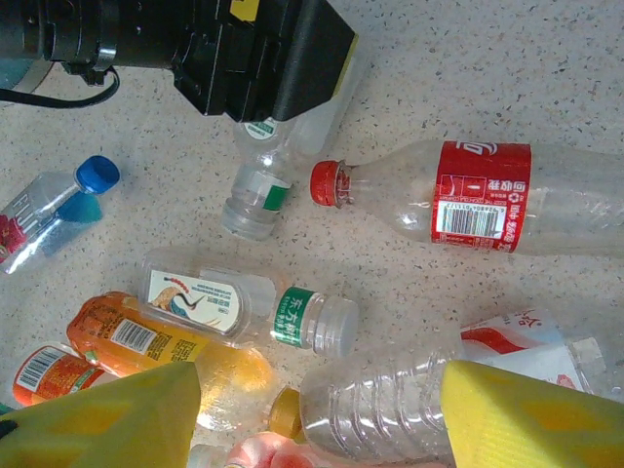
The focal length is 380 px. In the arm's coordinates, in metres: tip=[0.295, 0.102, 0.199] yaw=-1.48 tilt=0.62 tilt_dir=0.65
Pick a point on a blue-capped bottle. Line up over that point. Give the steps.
Blue-capped bottle: at (49, 205)
Going straight down, the gripper lands at: (413, 299)
Offset right in the picture ~ -0.305 m
Offset up in the picture ~ 0.079 m
Picture right, in the arm's axes = (cos(yaw), sin(yaw)) = (cos(-1.48), sin(-1.48)) = (0.091, -0.996)
Picture up, in the arm's axes = (-sin(yaw), cos(yaw)) = (0.996, 0.091)
Move = offset right * picture right + offset up * picture up = -0.305 * (0.091, -0.996) + 0.079 * (0.996, 0.091) = (0.051, 0.311) m
Target = tip + move = (0.295, 0.102) + (0.051, 0.311) = (0.346, 0.413) m
Distance to move = sqrt(0.051**2 + 0.311**2) = 0.315 m
Lined up already (within 0.02 m)? 0.315 >= 0.02, so no
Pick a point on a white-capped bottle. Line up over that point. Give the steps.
White-capped bottle: at (244, 307)
Going straight down, the gripper lands at: (413, 299)
Offset right in the picture ~ -0.103 m
Offset up in the picture ~ -0.002 m
Picture right, in the arm's axes = (cos(yaw), sin(yaw)) = (cos(-1.48), sin(-1.48)) = (0.091, -0.996)
Picture up, in the arm's axes = (-sin(yaw), cos(yaw)) = (0.996, 0.091)
Move = offset right * picture right + offset up * picture up = -0.103 * (0.091, -0.996) + (-0.002) * (0.996, 0.091) = (-0.011, 0.102) m
Target = tip + move = (0.295, 0.102) + (-0.011, 0.102) = (0.284, 0.204) m
Distance to move = sqrt((-0.011)**2 + 0.102**2) = 0.103 m
Lined up already (within 0.02 m)? 0.103 >= 0.02, so no
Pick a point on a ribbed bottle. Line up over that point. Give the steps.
Ribbed bottle: at (380, 400)
Going straight down, the gripper lands at: (413, 299)
Offset right in the picture ~ -0.015 m
Offset up in the picture ~ -0.057 m
Picture right, in the arm's axes = (cos(yaw), sin(yaw)) = (cos(-1.48), sin(-1.48)) = (0.091, -0.996)
Picture up, in the arm's axes = (-sin(yaw), cos(yaw)) = (0.996, 0.091)
Move = offset right * picture right + offset up * picture up = -0.015 * (0.091, -0.996) + (-0.057) * (0.996, 0.091) = (-0.058, 0.010) m
Target = tip + move = (0.295, 0.102) + (-0.058, 0.010) = (0.237, 0.112) m
Distance to move = sqrt((-0.058)**2 + 0.010**2) = 0.059 m
Lined up already (within 0.02 m)? 0.059 >= 0.02, so no
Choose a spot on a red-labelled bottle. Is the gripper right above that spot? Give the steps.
Red-labelled bottle: at (483, 200)
Going straight down, the gripper lands at: (413, 299)
Offset right in the picture ~ 0.045 m
Offset up in the picture ~ 0.059 m
Picture right, in the arm's axes = (cos(yaw), sin(yaw)) = (cos(-1.48), sin(-1.48)) = (0.091, -0.996)
Picture up, in the arm's axes = (-sin(yaw), cos(yaw)) = (0.996, 0.091)
Move = offset right * picture right + offset up * picture up = 0.045 * (0.091, -0.996) + 0.059 * (0.996, 0.091) = (0.063, -0.039) m
Target = tip + move = (0.295, 0.102) + (0.063, -0.039) = (0.358, 0.063) m
Distance to move = sqrt(0.063**2 + (-0.039)**2) = 0.074 m
Lined up (within 0.02 m)? 0.074 >= 0.02, so no
